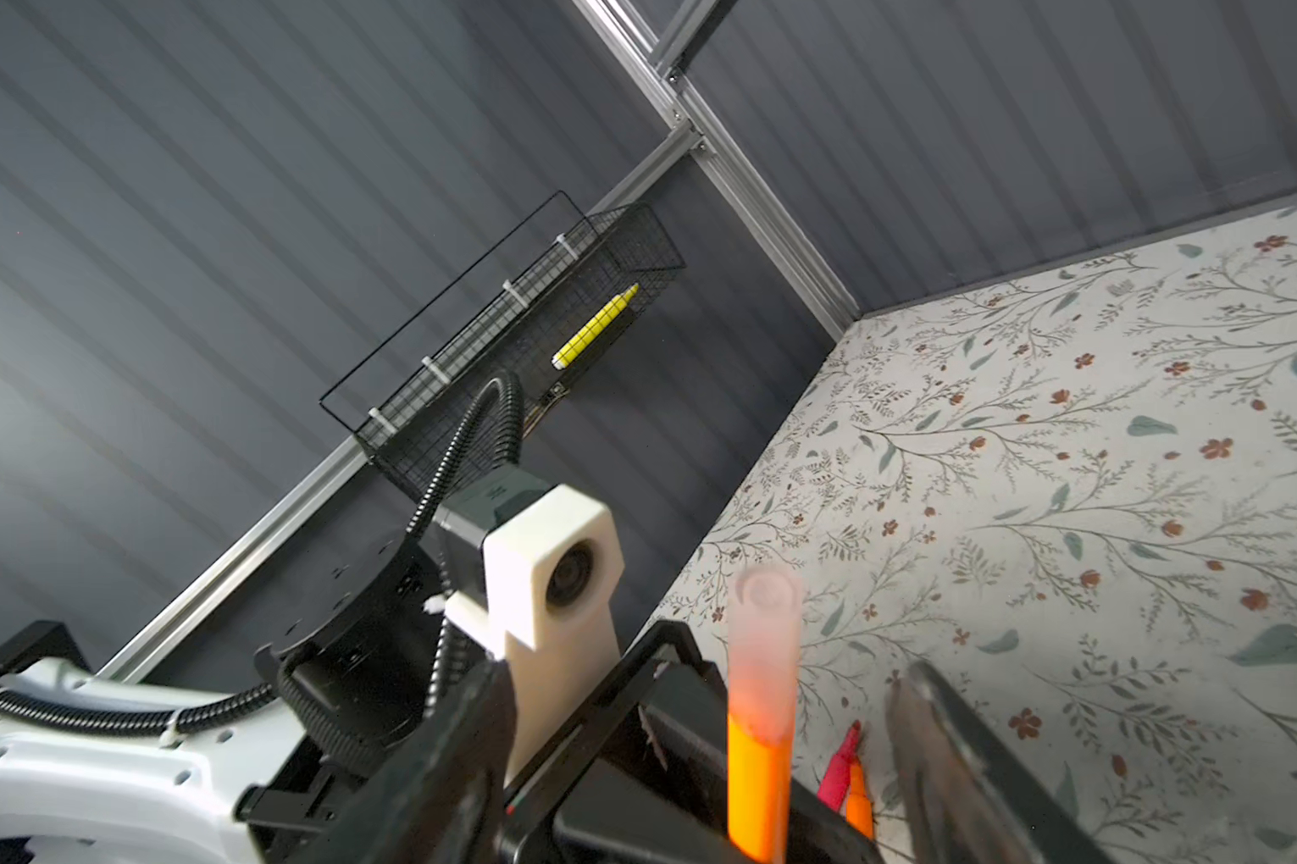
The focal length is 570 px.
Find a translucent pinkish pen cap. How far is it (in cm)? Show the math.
Position in the image: (776, 587)
Edges: (757, 737), (767, 564)
Size in the image = sqrt((767 - 757)^2 + (737 - 564)^2) = 173 px
True size ≈ 3.7 cm
Depth = focal length * true size / size in the image = 570 * 3.7 / 173 = 12.2 cm
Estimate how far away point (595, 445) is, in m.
0.745
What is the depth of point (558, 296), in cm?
72.9
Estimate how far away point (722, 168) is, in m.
0.865
